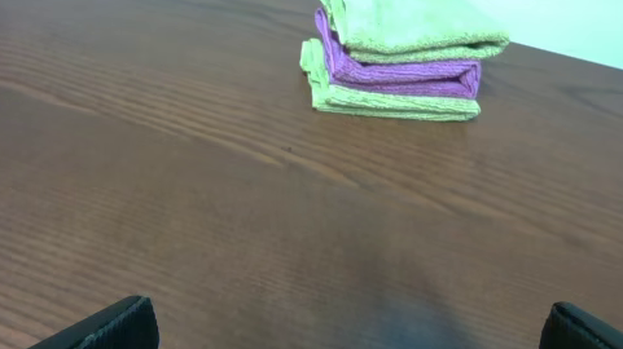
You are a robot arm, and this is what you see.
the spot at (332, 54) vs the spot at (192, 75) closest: the spot at (332, 54)
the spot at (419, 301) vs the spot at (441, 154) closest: the spot at (419, 301)
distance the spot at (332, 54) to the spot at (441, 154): 5.0 inches
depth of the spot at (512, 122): 16.0 inches
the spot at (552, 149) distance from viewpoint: 15.0 inches
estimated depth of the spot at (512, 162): 14.2 inches
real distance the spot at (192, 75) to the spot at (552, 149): 13.8 inches
